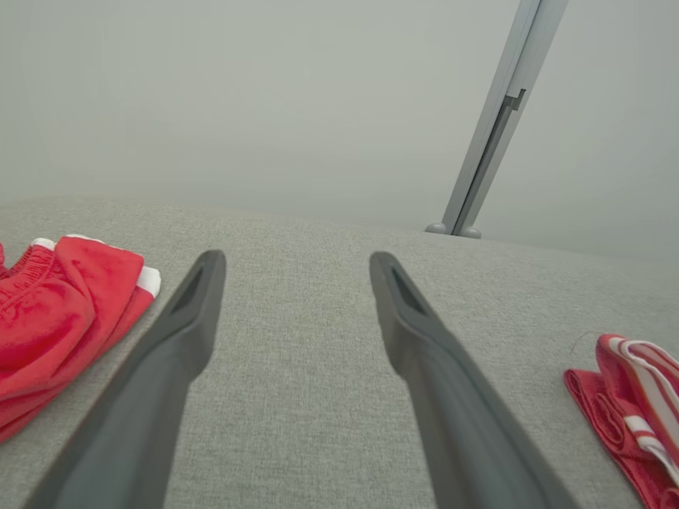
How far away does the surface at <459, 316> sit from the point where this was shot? 30.7 centimeters
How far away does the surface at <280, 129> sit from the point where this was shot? 64.6 centimeters
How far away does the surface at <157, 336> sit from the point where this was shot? 7.7 centimeters
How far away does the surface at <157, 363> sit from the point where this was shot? 7.1 centimeters
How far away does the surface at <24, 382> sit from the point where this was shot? 16.0 centimeters
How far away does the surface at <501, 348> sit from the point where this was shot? 28.3 centimeters
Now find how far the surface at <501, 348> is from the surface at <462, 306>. 4.7 centimeters
